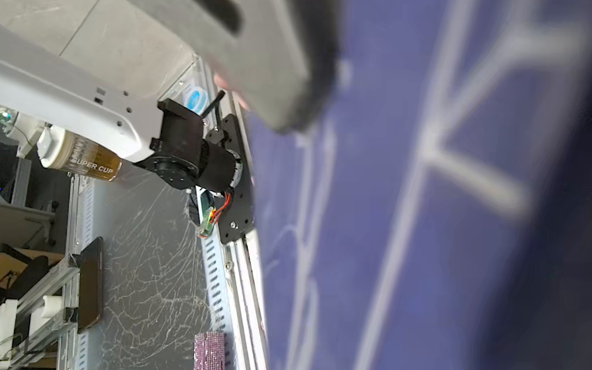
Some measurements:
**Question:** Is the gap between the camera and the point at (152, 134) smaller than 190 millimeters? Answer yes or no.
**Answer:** no

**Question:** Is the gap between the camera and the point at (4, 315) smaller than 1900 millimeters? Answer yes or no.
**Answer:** yes

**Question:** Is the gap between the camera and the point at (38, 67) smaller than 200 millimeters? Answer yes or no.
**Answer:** no

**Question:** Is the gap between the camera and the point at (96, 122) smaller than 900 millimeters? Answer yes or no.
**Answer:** yes

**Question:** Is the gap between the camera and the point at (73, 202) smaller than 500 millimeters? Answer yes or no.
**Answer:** no

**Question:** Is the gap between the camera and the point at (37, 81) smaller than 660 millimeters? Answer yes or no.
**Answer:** yes

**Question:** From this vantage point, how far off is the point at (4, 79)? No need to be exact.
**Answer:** 310 millimeters

